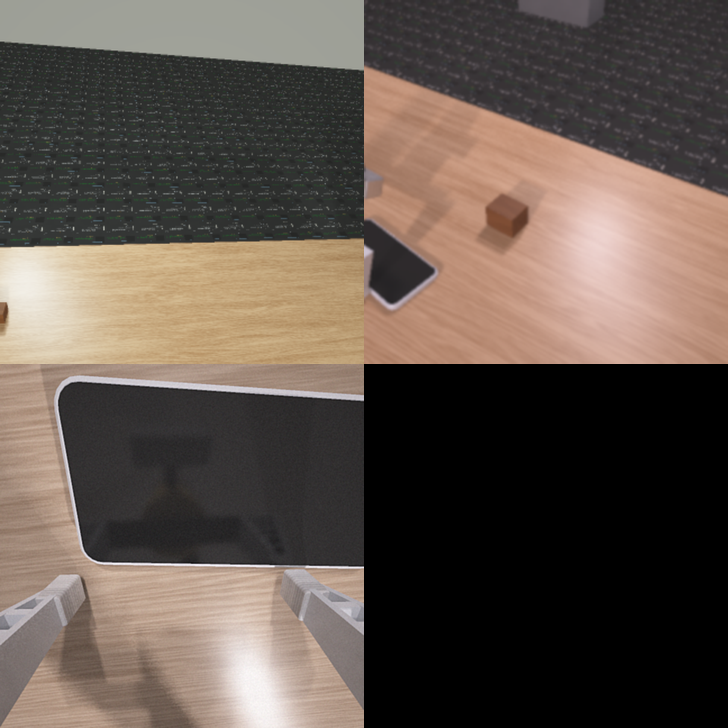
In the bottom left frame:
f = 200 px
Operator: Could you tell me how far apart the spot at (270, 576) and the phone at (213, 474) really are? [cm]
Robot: 6.5
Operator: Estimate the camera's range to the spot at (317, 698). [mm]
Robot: 159
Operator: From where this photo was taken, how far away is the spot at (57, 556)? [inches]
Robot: 3.9
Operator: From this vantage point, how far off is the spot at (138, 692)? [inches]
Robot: 5.7
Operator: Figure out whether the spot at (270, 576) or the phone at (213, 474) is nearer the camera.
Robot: phone at (213, 474)
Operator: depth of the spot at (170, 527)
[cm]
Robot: 8.6
